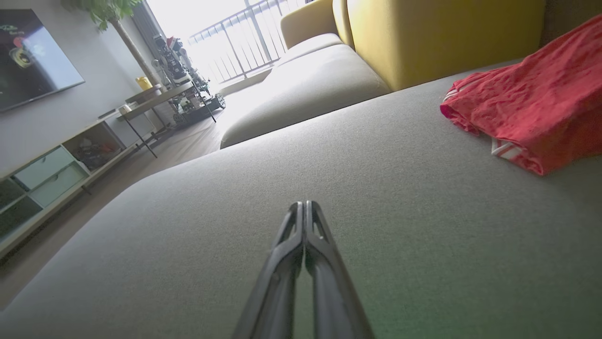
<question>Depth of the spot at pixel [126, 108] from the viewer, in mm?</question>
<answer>2129</answer>
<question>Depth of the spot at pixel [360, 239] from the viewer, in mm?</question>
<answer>206</answer>
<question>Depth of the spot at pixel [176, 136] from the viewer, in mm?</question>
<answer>2710</answer>
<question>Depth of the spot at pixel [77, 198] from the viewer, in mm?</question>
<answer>2085</answer>
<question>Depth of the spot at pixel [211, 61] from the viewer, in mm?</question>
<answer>3780</answer>
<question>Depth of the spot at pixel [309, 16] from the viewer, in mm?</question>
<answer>2455</answer>
